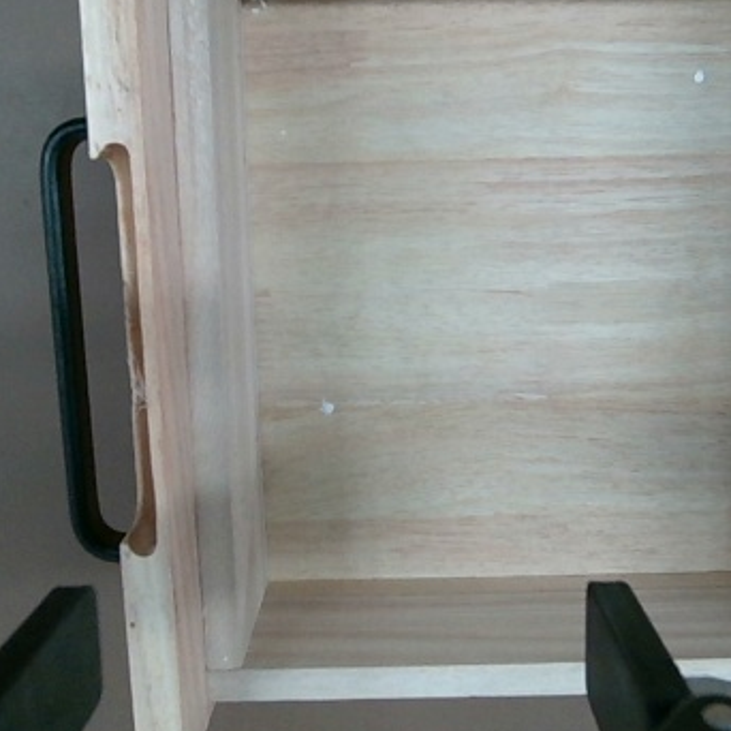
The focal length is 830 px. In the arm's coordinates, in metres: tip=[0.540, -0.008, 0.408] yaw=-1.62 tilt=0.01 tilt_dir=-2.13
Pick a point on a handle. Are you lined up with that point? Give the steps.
Handle: at (71, 345)
Spot straight below the gripper: (362, 334)
Error right in the image ~ -0.106 m
Error up in the image ~ 0.009 m
Image right, in the arm's axes = (cos(yaw), sin(yaw)) = (cos(-1.62), sin(-1.62)) = (-0.049, -0.999)
Image up, in the arm's axes = (-sin(yaw), cos(yaw)) = (0.999, -0.049)
Move = error right * image right + error up * image up = -0.106 * (-0.049, -0.999) + 0.009 * (0.999, -0.049) = (0.014, 0.105) m
New position = tip + move = (0.540, -0.008) + (0.014, 0.105) = (0.554, 0.097) m
Distance to move = sqrt(0.014**2 + 0.105**2) = 0.106 m
Lined up (within 0.02 m)? 0.106 >= 0.02, so no
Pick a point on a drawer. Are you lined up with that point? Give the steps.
Drawer: at (541, 283)
Spot straight below the gripper: (362, 334)
Error right in the image ~ 0.078 m
Error up in the image ~ 0.022 m
Image right, in the arm's axes = (cos(yaw), sin(yaw)) = (cos(-1.62), sin(-1.62)) = (-0.049, -0.999)
Image up, in the arm's axes = (-sin(yaw), cos(yaw)) = (0.999, -0.049)
Move = error right * image right + error up * image up = 0.078 * (-0.049, -0.999) + 0.022 * (0.999, -0.049) = (0.018, -0.079) m
New position = tip + move = (0.540, -0.008) + (0.018, -0.079) = (0.558, -0.087) m
Distance to move = sqrt(0.018**2 + (-0.079)**2) = 0.081 m
Lined up (within 0.02 m)? 0.081 >= 0.02, so no
